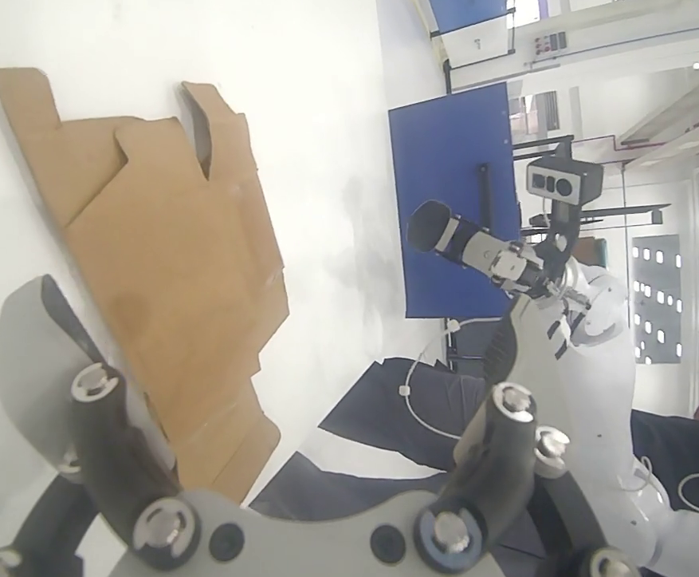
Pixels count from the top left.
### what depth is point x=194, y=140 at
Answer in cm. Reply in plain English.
Along the camera's viewing axis, point x=194, y=140 is 21.6 cm out.

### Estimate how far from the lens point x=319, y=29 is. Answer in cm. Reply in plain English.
Point x=319, y=29 lies at roughly 39.6 cm from the camera.

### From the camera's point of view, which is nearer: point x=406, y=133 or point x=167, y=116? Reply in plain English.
In this photo, of point x=406, y=133 and point x=167, y=116, the one closer to the camera is point x=167, y=116.

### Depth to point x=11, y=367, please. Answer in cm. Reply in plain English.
Along the camera's viewing axis, point x=11, y=367 is 7.0 cm out.

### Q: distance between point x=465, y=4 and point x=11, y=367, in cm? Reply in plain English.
The real-world distance between point x=465, y=4 and point x=11, y=367 is approximately 520.5 cm.

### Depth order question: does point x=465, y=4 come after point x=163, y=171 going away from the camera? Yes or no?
Yes.

